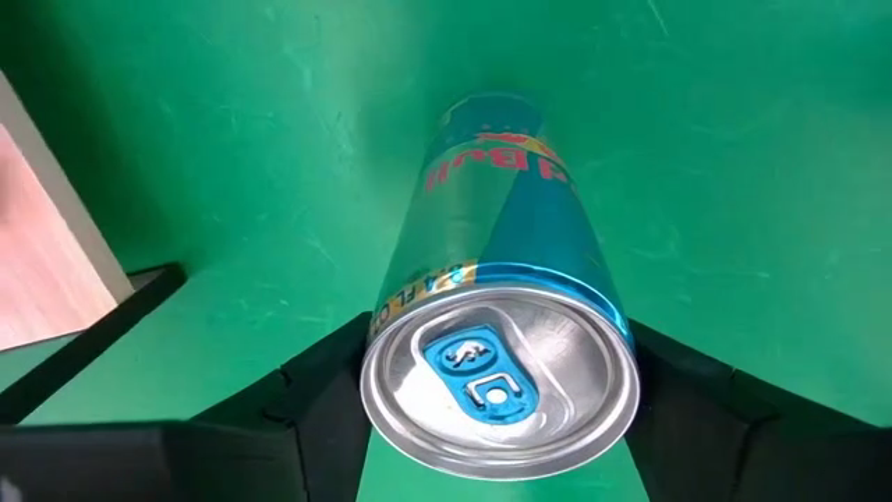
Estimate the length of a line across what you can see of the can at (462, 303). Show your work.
Real span ≈ 4.8 cm
Edge pixels: (369, 338), (599, 253)
Apparent span = sqrt((599 - 369)^2 + (338 - 253)^2) = 245 px
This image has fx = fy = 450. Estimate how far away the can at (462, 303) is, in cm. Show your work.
Depth = focal length * real span / apparent span = 450 * 4.8 / 245 = 8.8 cm
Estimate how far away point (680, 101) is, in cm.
22.1
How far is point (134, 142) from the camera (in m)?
0.21
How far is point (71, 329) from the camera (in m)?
0.20
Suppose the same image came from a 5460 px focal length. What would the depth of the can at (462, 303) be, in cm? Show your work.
Depth = focal length * real span / apparent span = 5460 * 4.8 / 245 = 107.0 cm
